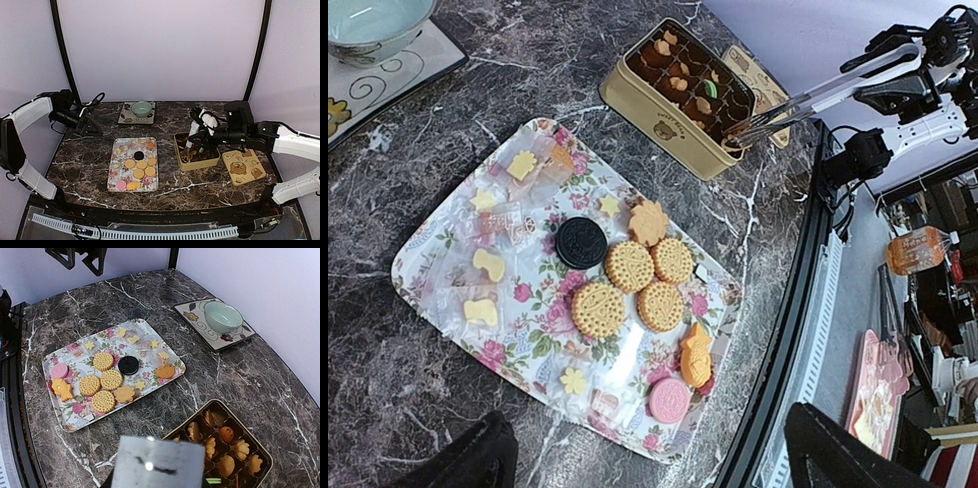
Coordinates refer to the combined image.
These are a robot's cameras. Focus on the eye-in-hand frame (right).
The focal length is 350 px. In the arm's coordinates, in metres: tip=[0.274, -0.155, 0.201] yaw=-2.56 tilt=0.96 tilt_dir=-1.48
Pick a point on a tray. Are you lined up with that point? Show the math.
Tray: at (531, 325)
Going straight down, the gripper lands at: (516, 395)
Error right in the image: about 0.009 m
Error up in the image: about 0.057 m
Image right, in the arm's axes = (cos(yaw), sin(yaw)) = (cos(-2.56), sin(-2.56)) = (-0.836, -0.549)
Image up, in the arm's axes = (-sin(yaw), cos(yaw)) = (0.549, -0.836)
Move = error right * image right + error up * image up = 0.009 * (-0.836, -0.549) + 0.057 * (0.549, -0.836) = (0.024, -0.053) m
New position = tip + move = (0.274, -0.155) + (0.024, -0.053) = (0.298, -0.208) m
Length of the move = sqrt(0.024^2 + (-0.053)^2) = 0.058 m
Lined up (within 0.02 m)? 0.058 >= 0.02, so no
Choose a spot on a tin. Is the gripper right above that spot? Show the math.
Tin: at (648, 124)
Going straight down, the gripper lands at: (516, 395)
Error right in the image: about 0.111 m
Error up in the image: about 0.289 m
Image right, in the arm's axes = (cos(yaw), sin(yaw)) = (cos(-2.56), sin(-2.56)) = (-0.836, -0.549)
Image up, in the arm's axes = (-sin(yaw), cos(yaw)) = (0.549, -0.836)
Move = error right * image right + error up * image up = 0.111 * (-0.836, -0.549) + 0.289 * (0.549, -0.836) = (0.066, -0.303) m
New position = tip + move = (0.274, -0.155) + (0.066, -0.303) = (0.340, -0.458) m
Length of the move = sqrt(0.066^2 + (-0.303)^2) = 0.310 m
Lined up (within 0.02 m)? 0.310 >= 0.02, so no
